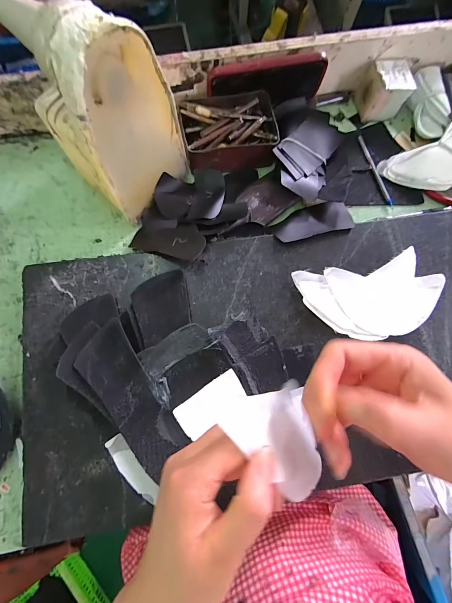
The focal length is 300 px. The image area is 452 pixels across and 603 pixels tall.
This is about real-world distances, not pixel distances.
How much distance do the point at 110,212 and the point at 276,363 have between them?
0.985 feet

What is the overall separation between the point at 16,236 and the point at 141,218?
169 mm

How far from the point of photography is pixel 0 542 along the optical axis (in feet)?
1.033

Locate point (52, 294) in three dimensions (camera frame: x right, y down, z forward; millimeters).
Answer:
(-208, -8, 356)

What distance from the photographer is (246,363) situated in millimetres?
317

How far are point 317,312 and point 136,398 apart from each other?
8.84 inches

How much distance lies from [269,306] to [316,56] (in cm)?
33.4

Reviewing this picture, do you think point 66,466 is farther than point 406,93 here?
No

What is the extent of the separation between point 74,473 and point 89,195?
347mm

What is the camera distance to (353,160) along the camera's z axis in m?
0.444

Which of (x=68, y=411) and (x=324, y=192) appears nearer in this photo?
(x=68, y=411)

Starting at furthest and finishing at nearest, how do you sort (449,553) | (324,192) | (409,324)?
(449,553) → (324,192) → (409,324)

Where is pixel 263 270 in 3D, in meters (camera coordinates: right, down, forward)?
(0.047, -0.038, 0.373)

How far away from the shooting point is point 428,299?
35.8cm

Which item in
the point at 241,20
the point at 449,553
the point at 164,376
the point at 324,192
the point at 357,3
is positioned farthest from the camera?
the point at 241,20

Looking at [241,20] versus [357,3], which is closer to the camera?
[357,3]

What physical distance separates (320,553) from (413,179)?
490 mm

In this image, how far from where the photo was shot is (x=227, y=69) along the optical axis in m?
0.382

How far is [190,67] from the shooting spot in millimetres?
387

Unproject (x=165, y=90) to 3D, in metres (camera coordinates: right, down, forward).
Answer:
(-0.062, -0.213, 0.300)

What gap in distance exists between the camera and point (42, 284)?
14.09 inches

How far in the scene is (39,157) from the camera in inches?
16.86

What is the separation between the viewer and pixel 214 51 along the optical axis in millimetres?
381
